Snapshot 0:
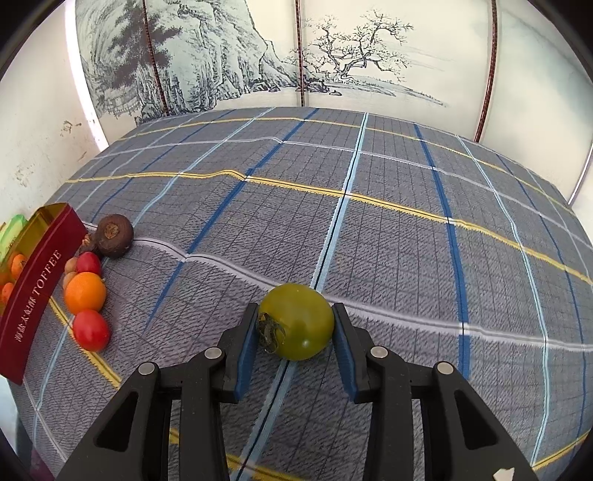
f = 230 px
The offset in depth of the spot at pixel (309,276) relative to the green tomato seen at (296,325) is 0.055 m.
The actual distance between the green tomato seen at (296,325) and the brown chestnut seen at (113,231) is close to 0.184 m.
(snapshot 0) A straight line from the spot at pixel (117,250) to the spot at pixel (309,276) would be 0.169 m long.
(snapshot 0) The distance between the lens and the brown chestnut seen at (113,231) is 0.159 m.
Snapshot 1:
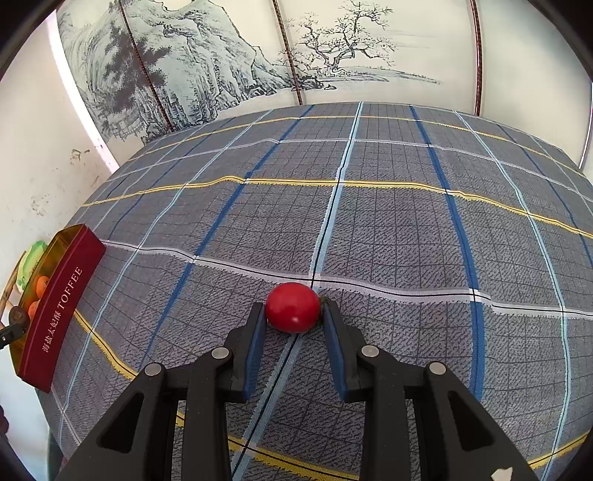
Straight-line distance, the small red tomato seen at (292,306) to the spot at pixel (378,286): 0.057 m.
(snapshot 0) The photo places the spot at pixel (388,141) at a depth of 0.296 m.
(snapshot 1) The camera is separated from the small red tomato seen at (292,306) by 0.110 m.
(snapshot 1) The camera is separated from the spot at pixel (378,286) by 0.132 m.
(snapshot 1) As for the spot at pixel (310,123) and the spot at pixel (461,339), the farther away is the spot at pixel (310,123).
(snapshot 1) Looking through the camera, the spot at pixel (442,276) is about 0.125 m away.
